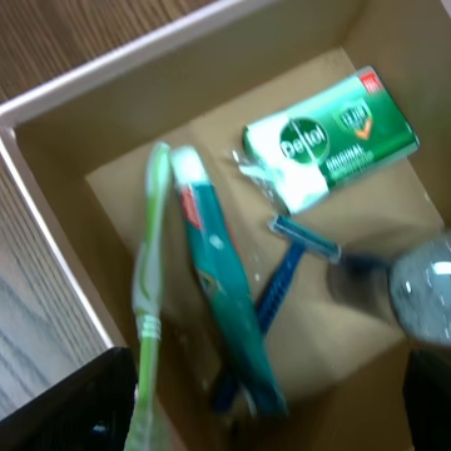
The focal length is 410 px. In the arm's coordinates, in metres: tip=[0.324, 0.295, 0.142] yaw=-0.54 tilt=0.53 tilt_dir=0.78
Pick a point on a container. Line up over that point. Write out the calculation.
Container: at (251, 54)
Going straight down, the gripper lands at: (230, 307)
Offset right in the image ≈ 0.006 m
Offset up in the image ≈ 0.127 m
Image right, in the arm's axes = (cos(yaw), sin(yaw)) = (cos(-0.54), sin(-0.54)) = (0.858, -0.514)
Image up, in the arm's axes = (-sin(yaw), cos(yaw)) = (0.514, 0.858)
Move = offset right × image right + offset up × image up = 0.006 × (0.858, -0.514) + 0.127 × (0.514, 0.858) = (0.070, 0.106) m
Target = tip + move = (0.324, 0.295) + (0.070, 0.106) = (0.394, 0.401) m
Length of the move = √(0.070² + 0.106²) = 0.127 m
Lined up already (within 0.02 m)? 0.127 ≥ 0.02, so no
